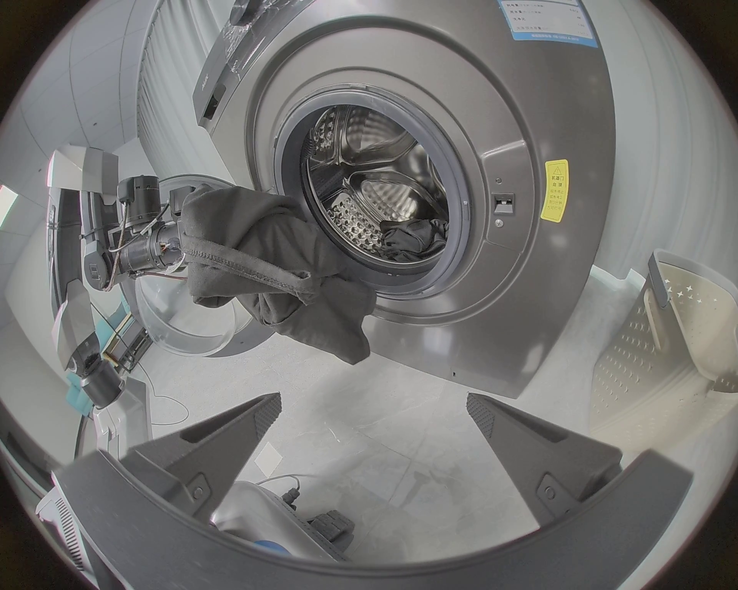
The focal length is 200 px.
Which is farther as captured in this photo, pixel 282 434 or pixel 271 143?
pixel 282 434

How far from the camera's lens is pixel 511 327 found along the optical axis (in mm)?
245

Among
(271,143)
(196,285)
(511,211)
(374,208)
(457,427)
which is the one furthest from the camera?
(374,208)

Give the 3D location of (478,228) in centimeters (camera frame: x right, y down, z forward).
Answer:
(11.5, -6.9, 18.8)

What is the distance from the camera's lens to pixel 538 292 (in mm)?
186

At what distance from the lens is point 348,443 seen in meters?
0.456

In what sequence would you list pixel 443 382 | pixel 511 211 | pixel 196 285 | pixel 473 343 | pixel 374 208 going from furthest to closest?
pixel 374 208 > pixel 443 382 > pixel 473 343 > pixel 511 211 > pixel 196 285

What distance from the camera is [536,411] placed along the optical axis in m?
0.344

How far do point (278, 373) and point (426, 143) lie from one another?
2.735ft

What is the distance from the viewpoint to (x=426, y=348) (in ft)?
1.383

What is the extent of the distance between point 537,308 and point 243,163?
0.530m

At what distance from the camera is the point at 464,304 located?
0.274 meters

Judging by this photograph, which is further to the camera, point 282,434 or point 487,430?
point 282,434

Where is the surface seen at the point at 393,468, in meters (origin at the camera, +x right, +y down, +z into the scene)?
(0.059, 0.412, 0.379)

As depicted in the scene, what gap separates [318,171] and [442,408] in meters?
0.690

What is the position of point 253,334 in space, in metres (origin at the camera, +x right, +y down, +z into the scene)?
(-0.296, 0.102, 0.462)

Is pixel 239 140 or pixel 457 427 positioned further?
pixel 457 427

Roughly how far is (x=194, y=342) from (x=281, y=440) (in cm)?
39.2

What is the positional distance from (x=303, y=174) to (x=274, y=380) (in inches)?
28.05

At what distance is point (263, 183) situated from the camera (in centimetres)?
32.7

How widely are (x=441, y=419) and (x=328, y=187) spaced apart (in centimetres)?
66.9

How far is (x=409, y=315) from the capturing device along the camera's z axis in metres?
0.374

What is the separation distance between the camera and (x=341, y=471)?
40.5 centimetres
